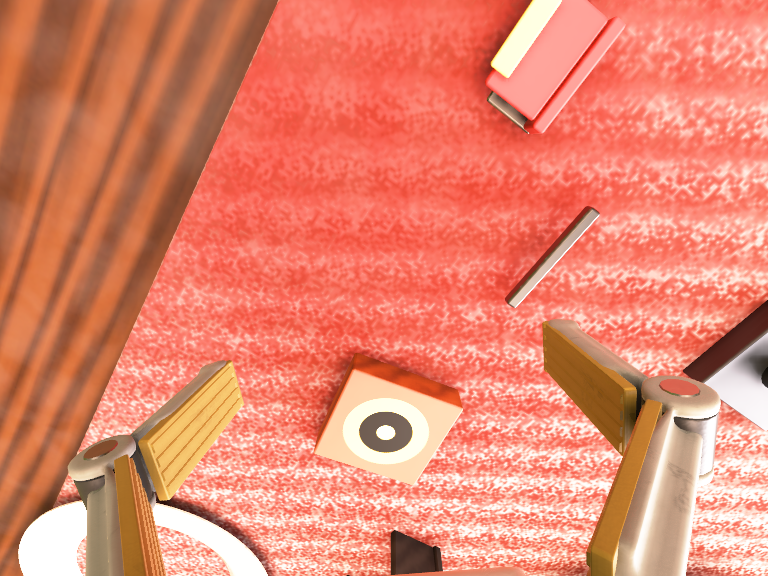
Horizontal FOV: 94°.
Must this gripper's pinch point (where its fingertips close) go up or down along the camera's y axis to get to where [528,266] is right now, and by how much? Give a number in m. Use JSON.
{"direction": "up", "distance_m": 0.051}

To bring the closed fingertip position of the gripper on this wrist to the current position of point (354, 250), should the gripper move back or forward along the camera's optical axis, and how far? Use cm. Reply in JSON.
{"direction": "forward", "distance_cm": 7.6}

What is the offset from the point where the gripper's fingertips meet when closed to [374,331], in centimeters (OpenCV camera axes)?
(-0.8, -0.3, 10.0)

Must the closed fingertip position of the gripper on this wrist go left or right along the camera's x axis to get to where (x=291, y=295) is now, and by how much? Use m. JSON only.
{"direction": "left", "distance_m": 0.068}

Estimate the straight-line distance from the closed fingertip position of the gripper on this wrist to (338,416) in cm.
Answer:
12.6

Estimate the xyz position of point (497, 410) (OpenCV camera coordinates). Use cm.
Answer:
(9.4, 10.1, 29.5)

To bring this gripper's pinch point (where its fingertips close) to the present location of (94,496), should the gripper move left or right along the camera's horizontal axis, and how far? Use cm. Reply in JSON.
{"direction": "left", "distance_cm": 8.4}

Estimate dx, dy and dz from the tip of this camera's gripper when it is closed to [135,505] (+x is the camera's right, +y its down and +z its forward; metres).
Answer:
(-0.063, 0.018, -0.080)

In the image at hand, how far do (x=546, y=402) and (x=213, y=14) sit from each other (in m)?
0.35

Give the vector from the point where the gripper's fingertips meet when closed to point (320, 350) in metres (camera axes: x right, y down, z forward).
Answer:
(-0.050, 0.012, 0.107)

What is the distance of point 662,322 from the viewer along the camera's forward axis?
0.858ft

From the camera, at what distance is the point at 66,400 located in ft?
1.01

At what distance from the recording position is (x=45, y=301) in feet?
0.89

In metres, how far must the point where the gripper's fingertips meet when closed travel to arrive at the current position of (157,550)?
0.10

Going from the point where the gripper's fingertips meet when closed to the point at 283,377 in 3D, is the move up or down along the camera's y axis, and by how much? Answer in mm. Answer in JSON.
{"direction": "down", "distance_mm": 36}

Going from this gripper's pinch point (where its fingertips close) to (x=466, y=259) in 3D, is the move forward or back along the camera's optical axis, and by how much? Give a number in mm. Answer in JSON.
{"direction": "forward", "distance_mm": 77}

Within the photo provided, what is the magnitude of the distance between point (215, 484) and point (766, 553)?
0.55m

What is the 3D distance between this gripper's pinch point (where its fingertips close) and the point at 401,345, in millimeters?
105

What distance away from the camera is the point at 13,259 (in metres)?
0.26

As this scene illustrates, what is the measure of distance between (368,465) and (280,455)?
0.08 metres
